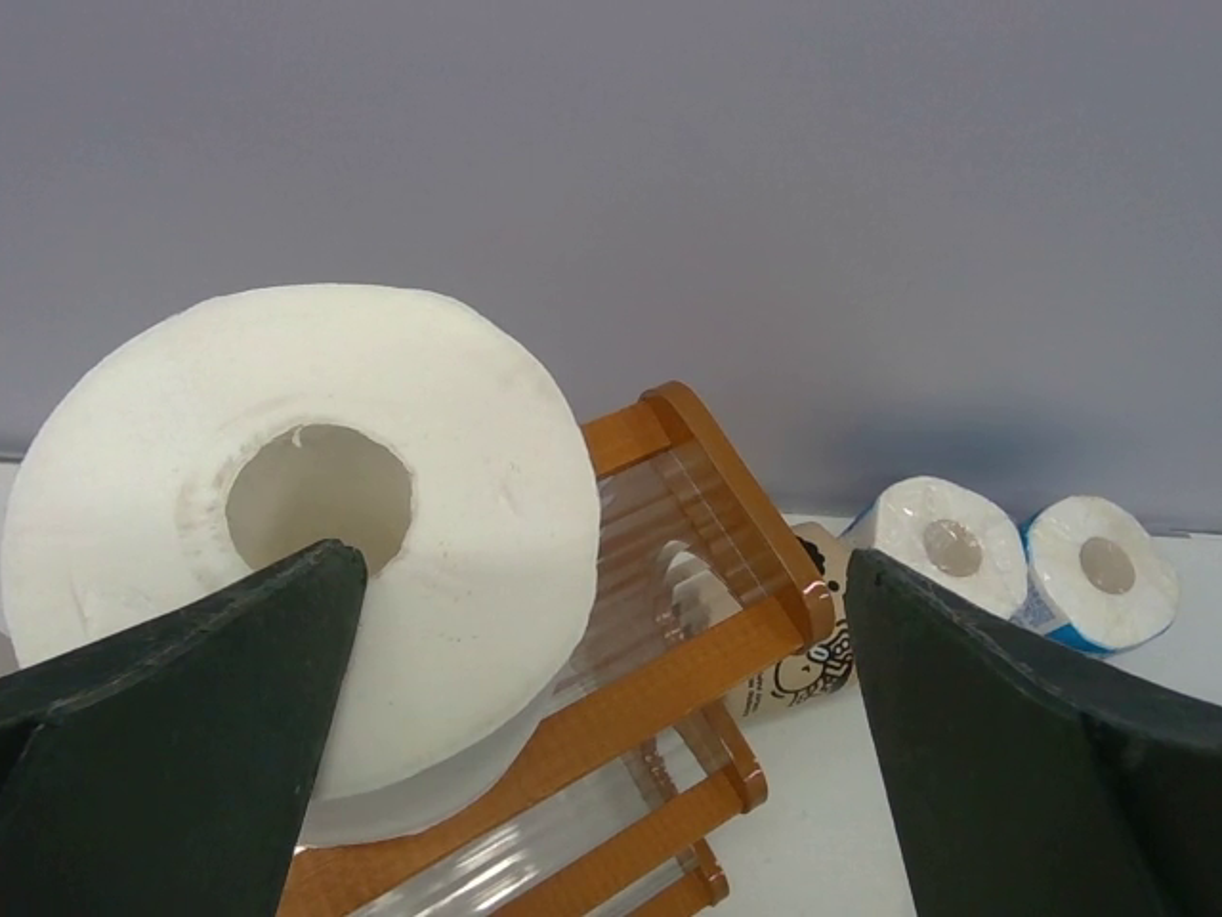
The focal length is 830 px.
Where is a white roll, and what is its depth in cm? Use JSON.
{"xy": [314, 411], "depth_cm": 16.5}
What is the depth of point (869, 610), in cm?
13.4
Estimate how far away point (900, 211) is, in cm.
38.1
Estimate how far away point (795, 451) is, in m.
0.58
